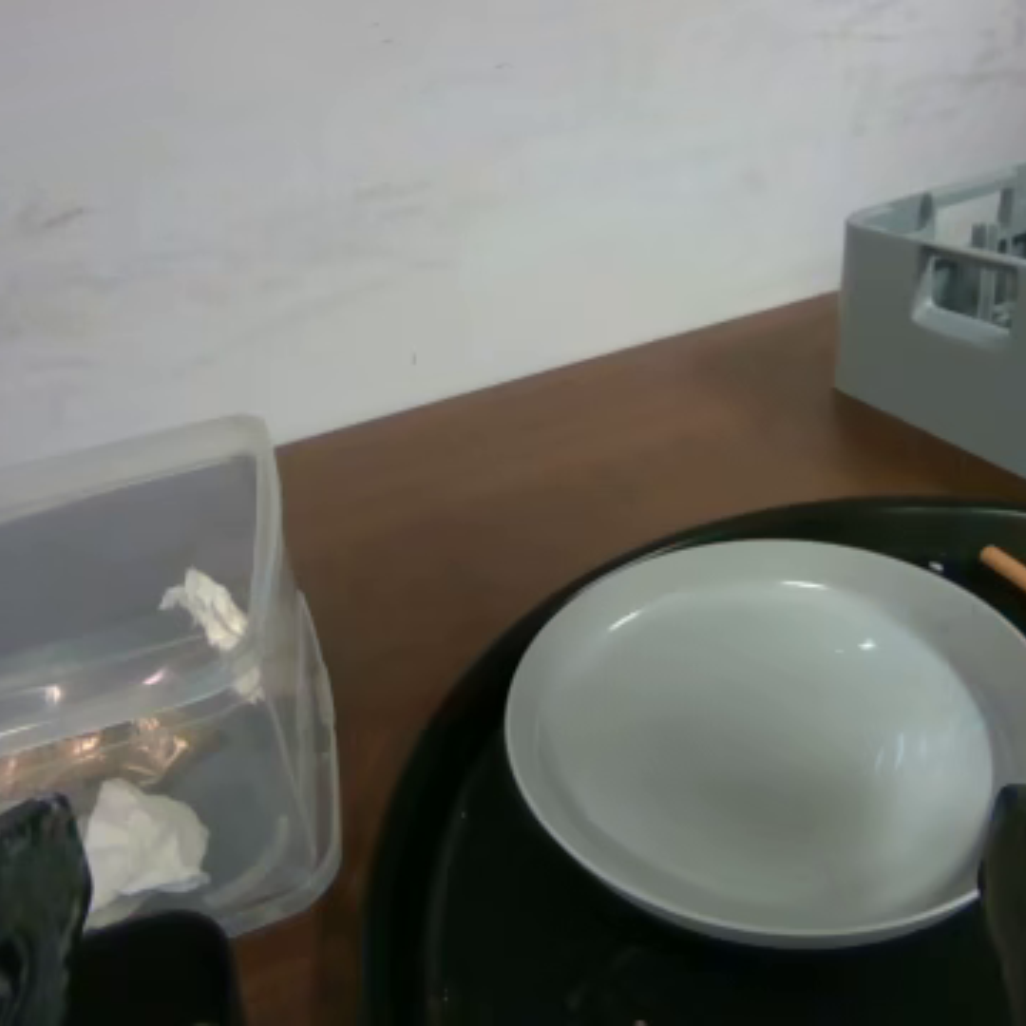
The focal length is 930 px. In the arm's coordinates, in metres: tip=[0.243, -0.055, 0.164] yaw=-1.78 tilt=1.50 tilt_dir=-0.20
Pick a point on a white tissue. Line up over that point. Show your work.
White tissue: at (143, 836)
Spot straight below the gripper: below the image
Offset right in the image ≈ -0.145 m
Offset up in the image ≈ 0.132 m
Image right, in the arm's axes = (cos(yaw), sin(yaw)) = (cos(-1.78), sin(-1.78)) = (-0.208, -0.978)
Image up, in the arm's axes = (-sin(yaw), cos(yaw)) = (0.978, -0.208)
Move = offset right · image right + offset up · image up = -0.145 · (-0.208, -0.978) + 0.132 · (0.978, -0.208) = (0.159, 0.114) m
Target = tip + move = (0.243, -0.055) + (0.159, 0.114) = (0.402, 0.059) m
Distance to move = √(0.159² + 0.114²) = 0.196 m
Lined up before moving (within 0.02 m)? 0.196 ≥ 0.02, so no
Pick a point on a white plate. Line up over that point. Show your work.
White plate: at (782, 702)
Spot straight below the gripper: below the image
Offset right in the image ≈ 0.066 m
Offset up in the image ≈ 0.199 m
Image right, in the arm's axes = (cos(yaw), sin(yaw)) = (cos(-1.78), sin(-1.78)) = (-0.208, -0.978)
Image up, in the arm's axes = (-sin(yaw), cos(yaw)) = (0.978, -0.208)
Move = offset right · image right + offset up · image up = 0.066 · (-0.208, -0.978) + 0.199 · (0.978, -0.208) = (0.181, -0.106) m
Target = tip + move = (0.243, -0.055) + (0.181, -0.106) = (0.424, -0.161) m
Distance to move = √(0.181² + (-0.106)²) = 0.210 m
Lined up before moving (within 0.02 m)? 0.210 ≥ 0.02, so no
